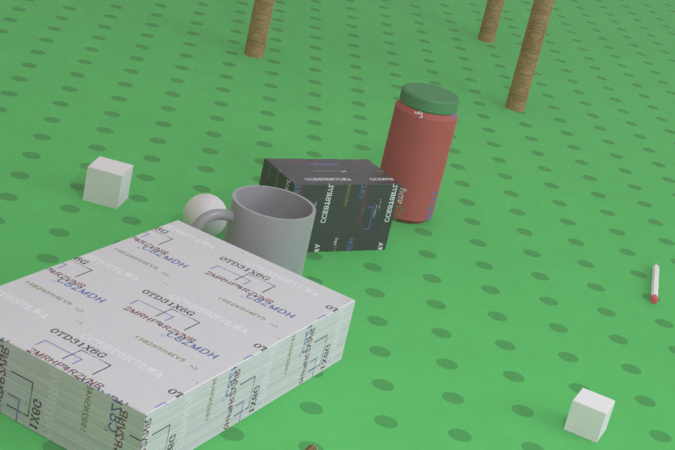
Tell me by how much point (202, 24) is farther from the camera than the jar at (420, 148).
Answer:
Looks like 0.61 meters.
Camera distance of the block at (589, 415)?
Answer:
It's 1.14 meters away.
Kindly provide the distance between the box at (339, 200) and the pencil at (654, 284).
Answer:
The distance is about 0.36 meters.
